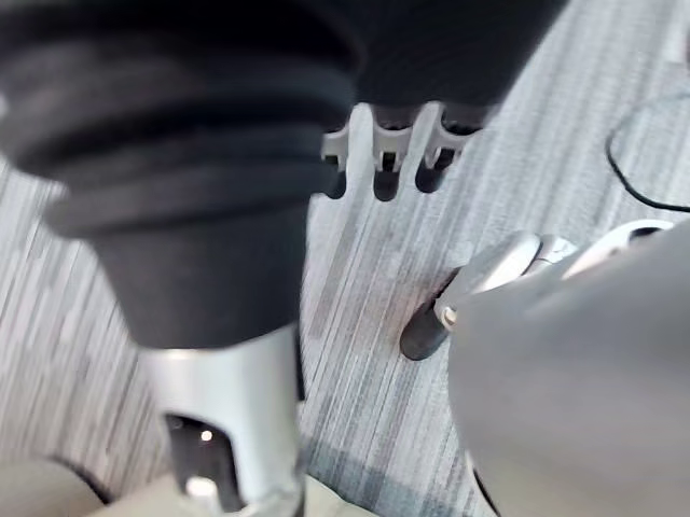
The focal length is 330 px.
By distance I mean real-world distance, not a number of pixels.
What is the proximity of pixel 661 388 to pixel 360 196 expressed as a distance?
0.552 meters

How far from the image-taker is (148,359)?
65 millimetres

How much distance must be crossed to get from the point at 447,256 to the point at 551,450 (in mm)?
440

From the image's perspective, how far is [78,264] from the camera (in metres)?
0.828

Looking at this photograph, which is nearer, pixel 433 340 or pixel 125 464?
pixel 433 340

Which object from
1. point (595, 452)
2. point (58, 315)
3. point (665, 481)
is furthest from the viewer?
point (58, 315)

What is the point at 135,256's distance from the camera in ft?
0.164

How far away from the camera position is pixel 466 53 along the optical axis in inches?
2.33

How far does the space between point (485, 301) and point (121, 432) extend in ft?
2.671

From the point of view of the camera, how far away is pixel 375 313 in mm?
567

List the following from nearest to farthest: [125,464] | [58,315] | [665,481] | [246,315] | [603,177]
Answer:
[246,315]
[665,481]
[603,177]
[125,464]
[58,315]

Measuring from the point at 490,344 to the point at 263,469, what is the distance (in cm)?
16.4

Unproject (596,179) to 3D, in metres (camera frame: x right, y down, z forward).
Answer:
(0.406, -0.144, 0.505)

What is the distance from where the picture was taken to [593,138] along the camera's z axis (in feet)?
1.692

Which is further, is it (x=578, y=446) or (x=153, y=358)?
(x=578, y=446)

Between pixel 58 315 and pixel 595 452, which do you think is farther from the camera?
pixel 58 315

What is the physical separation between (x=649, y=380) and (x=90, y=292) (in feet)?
3.275

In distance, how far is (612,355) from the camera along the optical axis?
4.41 inches

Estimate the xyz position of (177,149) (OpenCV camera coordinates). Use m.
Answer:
(-0.022, -0.017, 0.044)

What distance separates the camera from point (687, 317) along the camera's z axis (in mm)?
95

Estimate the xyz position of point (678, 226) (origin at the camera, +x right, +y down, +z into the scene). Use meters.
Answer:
(0.127, -0.017, 0.118)

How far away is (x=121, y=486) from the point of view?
0.681 m

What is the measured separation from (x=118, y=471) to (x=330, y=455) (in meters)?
0.496
